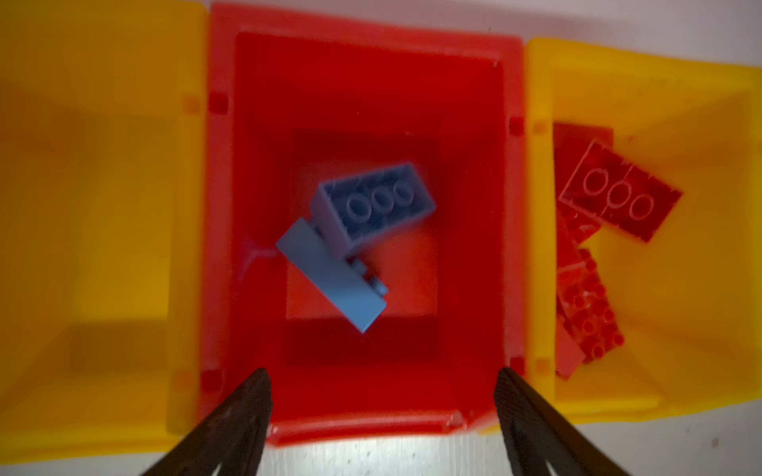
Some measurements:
<question>Required end-effector translation to the blue lego near (366, 205)? I need it in millimetres. Answer in JSON. Positive means right and down and forward.</question>
<answer>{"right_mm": -6, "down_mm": -43, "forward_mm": 56}</answer>
